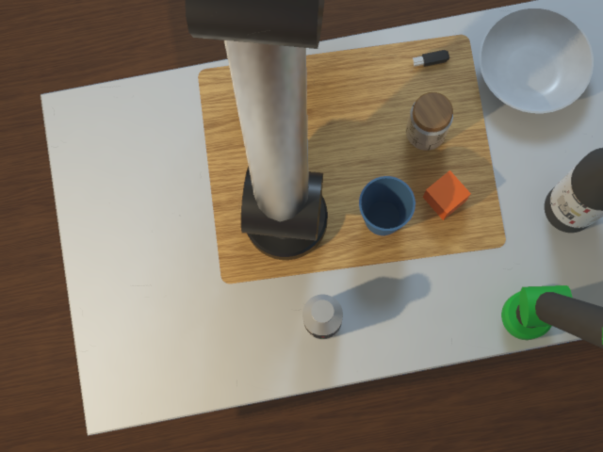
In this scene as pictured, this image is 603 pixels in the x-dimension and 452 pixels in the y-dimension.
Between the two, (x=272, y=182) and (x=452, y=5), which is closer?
(x=272, y=182)

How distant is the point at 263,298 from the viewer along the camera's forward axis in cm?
132.9

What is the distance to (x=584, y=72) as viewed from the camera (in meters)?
1.356

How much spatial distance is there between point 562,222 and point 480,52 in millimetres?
282

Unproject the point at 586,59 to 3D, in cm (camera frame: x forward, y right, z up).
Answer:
(135.9, 42.7, 24.9)

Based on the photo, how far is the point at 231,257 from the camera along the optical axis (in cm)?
134.2

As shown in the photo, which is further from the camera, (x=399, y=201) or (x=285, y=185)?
(x=399, y=201)

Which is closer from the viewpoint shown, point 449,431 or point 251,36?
point 251,36

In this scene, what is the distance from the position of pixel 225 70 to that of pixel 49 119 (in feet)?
0.921

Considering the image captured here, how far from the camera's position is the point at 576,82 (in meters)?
1.362

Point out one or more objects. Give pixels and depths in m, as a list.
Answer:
- bottle [322, 316]: 1.193 m
- bowl [536, 59]: 1.389 m

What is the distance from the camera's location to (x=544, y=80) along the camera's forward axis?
138.2cm

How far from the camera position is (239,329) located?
1321mm

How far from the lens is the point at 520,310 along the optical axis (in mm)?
1211

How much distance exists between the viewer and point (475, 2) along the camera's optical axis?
6.770 ft

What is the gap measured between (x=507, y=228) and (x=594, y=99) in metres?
0.244

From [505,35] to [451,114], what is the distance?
202mm

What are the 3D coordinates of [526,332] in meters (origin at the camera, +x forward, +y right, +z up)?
(1.275, 0.316, -0.150)
